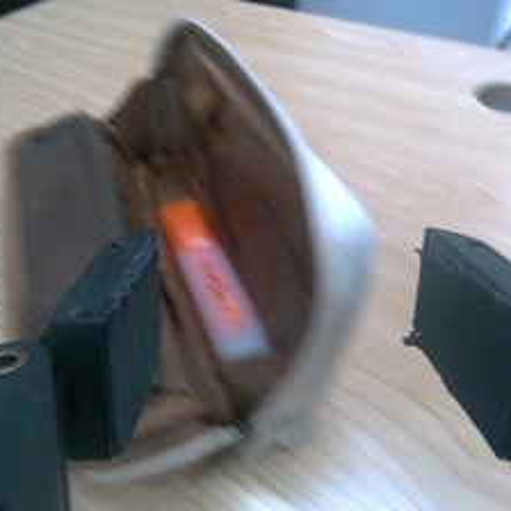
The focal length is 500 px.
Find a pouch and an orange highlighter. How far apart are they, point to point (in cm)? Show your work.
Pouch: pixel (158, 163), depth ≈ 32.0 cm
Orange highlighter: pixel (217, 290), depth ≈ 22.9 cm
Gap across the image ≈ 8.5 cm
Depth gap = 32.0 − 22.9 = 9.1 cm
Distance = √(gap across the image² + depth gap²) = √(8.5² + 9.1²) = 12.5 cm
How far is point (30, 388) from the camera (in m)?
0.060
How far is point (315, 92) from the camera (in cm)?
40.7
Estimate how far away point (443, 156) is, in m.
0.332
